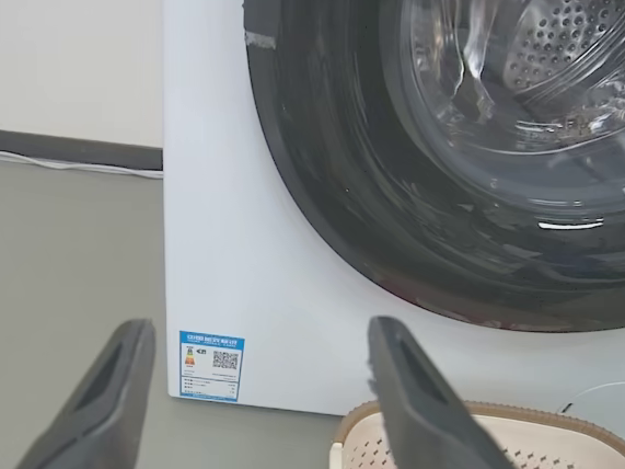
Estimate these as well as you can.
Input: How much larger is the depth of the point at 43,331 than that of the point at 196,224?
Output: Approx. 208mm.
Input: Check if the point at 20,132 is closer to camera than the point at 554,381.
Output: Nope.
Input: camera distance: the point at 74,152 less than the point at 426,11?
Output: Nope.
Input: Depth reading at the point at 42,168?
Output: Approx. 959mm.
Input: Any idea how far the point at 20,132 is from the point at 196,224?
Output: Approx. 725mm.
